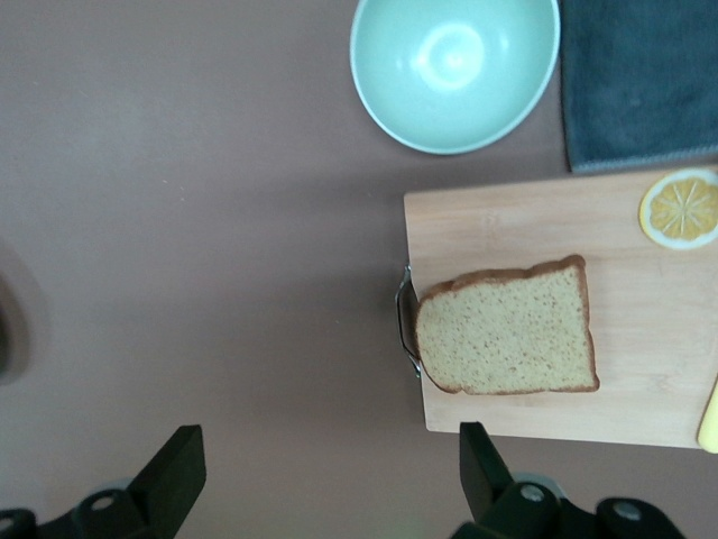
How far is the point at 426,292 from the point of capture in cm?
38.0

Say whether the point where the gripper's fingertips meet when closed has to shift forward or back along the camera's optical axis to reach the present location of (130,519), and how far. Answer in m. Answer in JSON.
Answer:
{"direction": "back", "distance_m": 0.068}

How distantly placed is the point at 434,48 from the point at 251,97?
0.162m

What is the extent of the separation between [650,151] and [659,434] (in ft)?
0.788

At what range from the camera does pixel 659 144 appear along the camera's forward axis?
31.0 cm

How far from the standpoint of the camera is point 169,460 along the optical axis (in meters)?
0.123

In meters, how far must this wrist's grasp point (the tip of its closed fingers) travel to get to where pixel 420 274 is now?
0.234

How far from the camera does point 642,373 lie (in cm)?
35.9

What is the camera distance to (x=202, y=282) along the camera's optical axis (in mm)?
457

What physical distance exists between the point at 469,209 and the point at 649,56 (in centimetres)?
15.7

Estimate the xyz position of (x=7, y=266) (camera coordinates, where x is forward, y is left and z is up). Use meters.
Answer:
(0.526, 0.434, 0.006)

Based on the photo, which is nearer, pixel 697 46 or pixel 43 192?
pixel 697 46

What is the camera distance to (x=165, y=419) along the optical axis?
54.2 centimetres

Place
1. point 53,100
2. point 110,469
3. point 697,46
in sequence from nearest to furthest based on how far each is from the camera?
1. point 697,46
2. point 53,100
3. point 110,469

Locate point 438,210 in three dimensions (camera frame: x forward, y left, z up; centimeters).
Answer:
(35.9, -6.3, 5.0)

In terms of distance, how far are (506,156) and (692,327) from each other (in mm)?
198

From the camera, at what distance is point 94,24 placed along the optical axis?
1.291 feet

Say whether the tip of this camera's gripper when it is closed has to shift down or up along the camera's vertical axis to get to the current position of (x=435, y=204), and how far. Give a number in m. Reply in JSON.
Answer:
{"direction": "up", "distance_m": 0.114}

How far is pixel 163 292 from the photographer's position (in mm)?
475

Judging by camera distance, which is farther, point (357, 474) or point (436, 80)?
point (357, 474)

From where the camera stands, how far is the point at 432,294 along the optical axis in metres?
0.367

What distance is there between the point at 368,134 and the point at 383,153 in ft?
0.065

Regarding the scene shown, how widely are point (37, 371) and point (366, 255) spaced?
19.55 inches

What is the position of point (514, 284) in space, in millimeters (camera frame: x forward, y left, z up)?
(346, -122, -11)

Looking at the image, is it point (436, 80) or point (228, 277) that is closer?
point (436, 80)

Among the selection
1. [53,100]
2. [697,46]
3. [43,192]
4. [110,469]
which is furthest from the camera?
[110,469]

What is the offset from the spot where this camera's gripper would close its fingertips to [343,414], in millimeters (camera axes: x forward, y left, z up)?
(303, 8, -95)
